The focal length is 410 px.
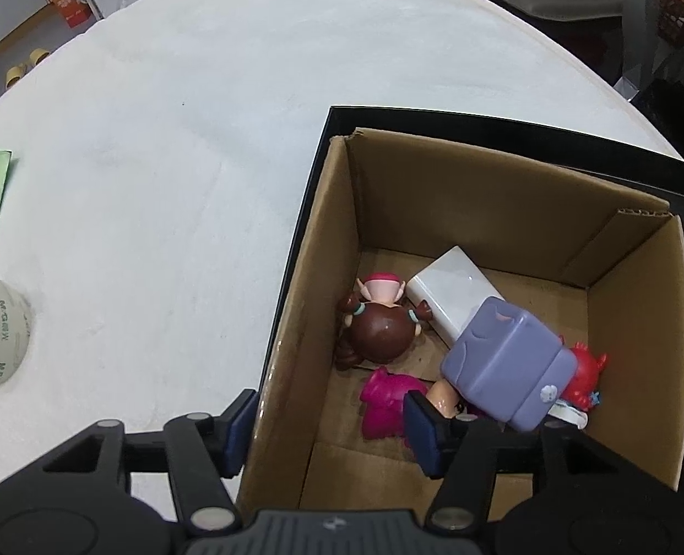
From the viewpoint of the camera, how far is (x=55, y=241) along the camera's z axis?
0.268m

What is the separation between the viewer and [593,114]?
0.838 ft

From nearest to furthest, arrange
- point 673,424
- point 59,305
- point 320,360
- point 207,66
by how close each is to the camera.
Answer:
point 673,424 < point 320,360 < point 59,305 < point 207,66

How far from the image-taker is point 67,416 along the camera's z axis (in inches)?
8.24

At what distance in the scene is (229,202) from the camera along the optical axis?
10.10 inches

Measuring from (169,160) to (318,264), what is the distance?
8.06 inches

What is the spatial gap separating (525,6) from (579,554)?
506 mm

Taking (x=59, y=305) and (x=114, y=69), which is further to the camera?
(x=114, y=69)

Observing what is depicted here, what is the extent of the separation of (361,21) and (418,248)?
0.831 feet

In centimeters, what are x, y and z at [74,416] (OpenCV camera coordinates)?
(-17.0, 8.6, 20.9)

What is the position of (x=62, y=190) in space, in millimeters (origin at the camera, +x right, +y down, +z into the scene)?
(-242, -80, 291)

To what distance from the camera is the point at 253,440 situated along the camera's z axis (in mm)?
110

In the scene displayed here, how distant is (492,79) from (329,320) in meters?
0.238

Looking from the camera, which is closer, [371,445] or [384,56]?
[371,445]

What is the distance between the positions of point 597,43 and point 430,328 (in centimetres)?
62.1

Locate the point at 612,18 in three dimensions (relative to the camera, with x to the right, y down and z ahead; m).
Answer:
(0.373, -0.365, 0.388)

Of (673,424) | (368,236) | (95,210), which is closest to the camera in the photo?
(673,424)

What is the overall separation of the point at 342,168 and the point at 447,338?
0.306ft

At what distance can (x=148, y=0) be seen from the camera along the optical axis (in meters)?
0.425

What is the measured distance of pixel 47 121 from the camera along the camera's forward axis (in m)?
0.344

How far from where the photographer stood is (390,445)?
18.4cm

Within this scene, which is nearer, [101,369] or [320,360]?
[320,360]

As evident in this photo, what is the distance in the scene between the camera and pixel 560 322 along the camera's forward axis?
0.640 ft
